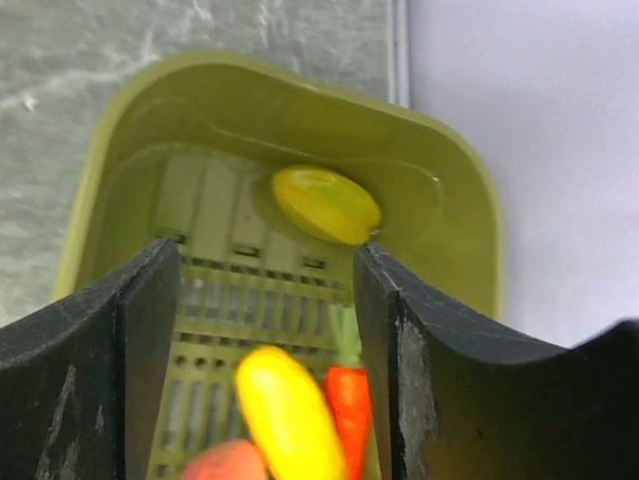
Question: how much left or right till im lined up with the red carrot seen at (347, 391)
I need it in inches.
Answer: 2.1 to the right

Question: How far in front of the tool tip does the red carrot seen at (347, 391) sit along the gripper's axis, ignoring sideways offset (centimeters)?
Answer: 6.2

